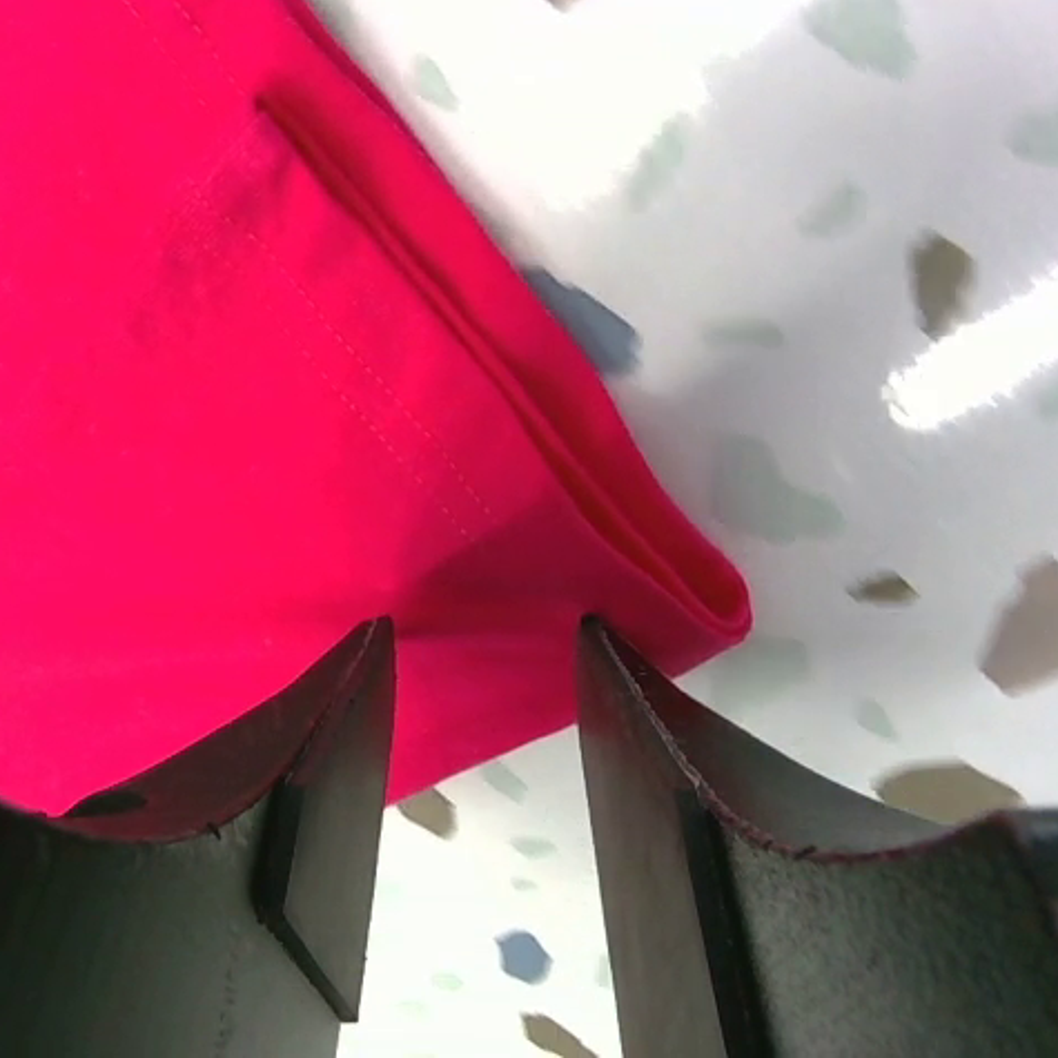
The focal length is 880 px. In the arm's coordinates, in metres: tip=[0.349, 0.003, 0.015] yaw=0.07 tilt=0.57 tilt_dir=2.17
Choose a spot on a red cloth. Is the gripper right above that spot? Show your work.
Red cloth: pixel (159, 379)
Where the gripper would land: (492, 630)
Gap right in the image ≈ -0.059 m
Gap up in the image ≈ 0.041 m
Image right, in the arm's axes = (cos(yaw), sin(yaw)) = (cos(0.07), sin(0.07)) = (0.998, 0.070)
Image up, in the arm's axes = (-sin(yaw), cos(yaw)) = (-0.070, 0.998)
Move = gap right * image right + gap up * image up = -0.059 * (0.998, 0.070) + 0.041 * (-0.070, 0.998) = (-0.062, 0.037) m
Target = tip + move = (0.349, 0.003) + (-0.062, 0.037) = (0.287, 0.040) m
Distance to move = sqrt((-0.062)^2 + 0.037^2) = 0.072 m
Lined up (within 0.02 m)? 0.072 >= 0.02, so no
